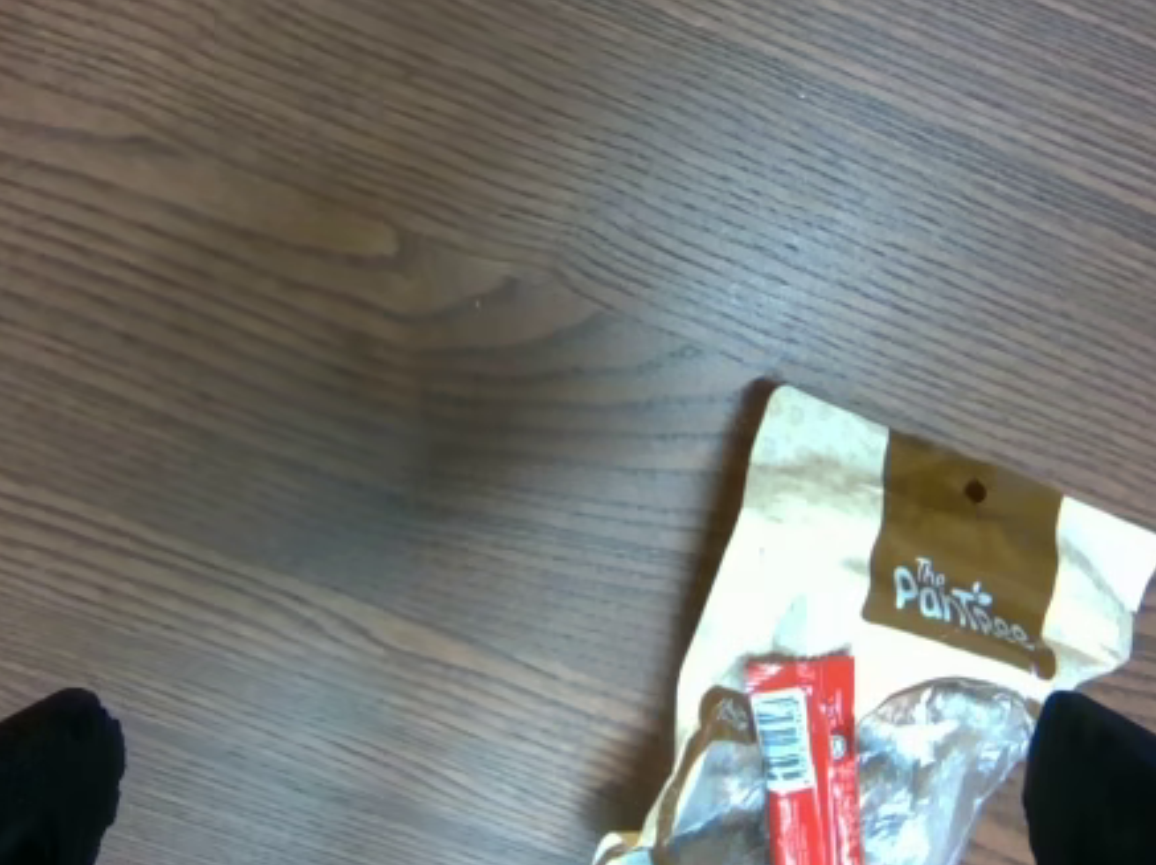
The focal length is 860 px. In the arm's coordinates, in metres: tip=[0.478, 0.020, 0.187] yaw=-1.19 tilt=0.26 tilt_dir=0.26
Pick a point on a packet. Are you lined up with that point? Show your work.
Packet: at (919, 564)
Going straight down, the gripper lands at: (536, 423)
Offset right in the picture ≈ 0.118 m
Offset up in the picture ≈ -0.039 m
Picture right, in the arm's axes = (cos(yaw), sin(yaw)) = (cos(-1.19), sin(-1.19)) = (0.372, -0.928)
Picture up, in the arm's axes = (-sin(yaw), cos(yaw)) = (0.928, 0.372)
Move = offset right × picture right + offset up × picture up = 0.118 × (0.372, -0.928) + (-0.039) × (0.928, 0.372) = (0.008, -0.124) m
Target = tip + move = (0.478, 0.020) + (0.008, -0.124) = (0.486, -0.104) m
Distance to move = √(0.008² + (-0.124)²) = 0.124 m
Lined up (within 0.02 m)? 0.124 ≥ 0.02, so no
